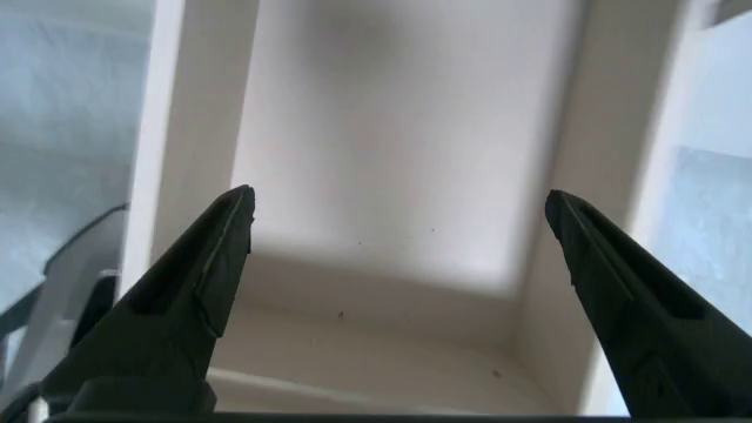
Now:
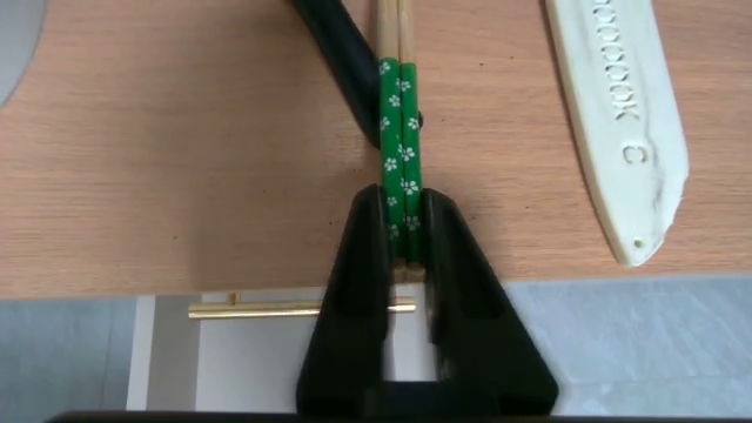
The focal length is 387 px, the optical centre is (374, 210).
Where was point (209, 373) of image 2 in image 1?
[247, 99]
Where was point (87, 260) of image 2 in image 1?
out of view
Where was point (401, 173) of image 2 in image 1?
moved
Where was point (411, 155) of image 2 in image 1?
moved
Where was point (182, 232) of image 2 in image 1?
out of view
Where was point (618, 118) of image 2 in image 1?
out of view
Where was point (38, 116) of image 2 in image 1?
out of view
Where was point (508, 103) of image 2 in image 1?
out of view
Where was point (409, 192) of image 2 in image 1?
moved
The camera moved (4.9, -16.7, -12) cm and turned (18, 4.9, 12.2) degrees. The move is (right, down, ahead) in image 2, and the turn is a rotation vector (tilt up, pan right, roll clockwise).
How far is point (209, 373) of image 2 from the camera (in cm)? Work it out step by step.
Same point in image 1: (247, 99)
Lens distortion: small
Without the rotation = (247, 99) rotated by (-18, -4.9, -12.2) degrees = (205, 254)
Disparity in y = 254 - 373 = -119 px
Pixels from centre = 254 - 210 = 44 px
Depth = (focal length * move down - pixels from centre * move ahead) / disparity = (387 * (-16.7) - 44 * (-12)) / (-119) = (-6462.9 - (-528)) / (-119) = -5934.9 / (-119) = 49.9 cm
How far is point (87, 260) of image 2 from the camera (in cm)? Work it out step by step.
Same point in image 1: out of view, so can't triangulate
Depth: about 14.2 cm
